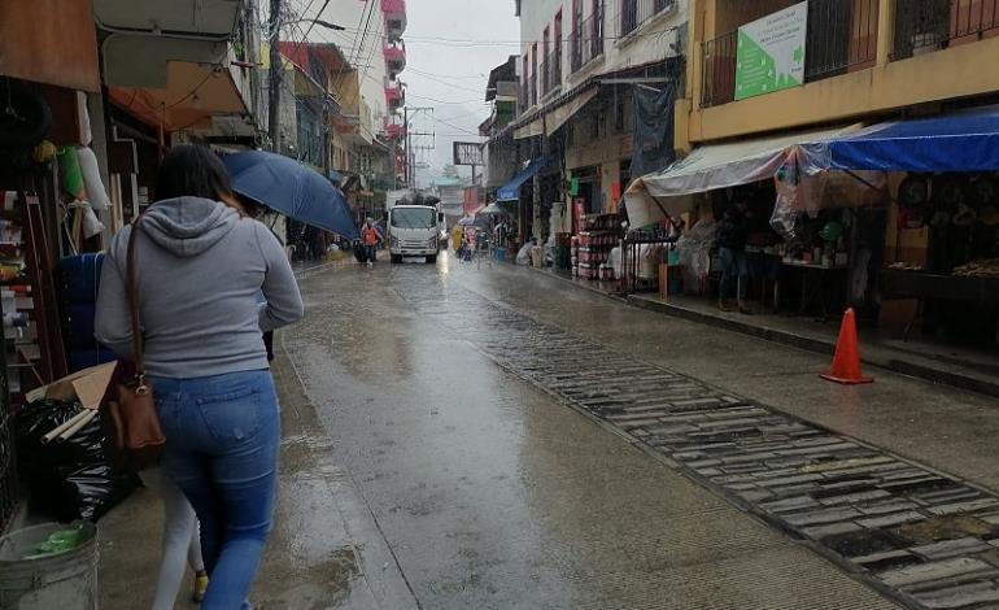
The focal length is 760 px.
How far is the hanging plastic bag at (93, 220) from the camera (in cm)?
689.5
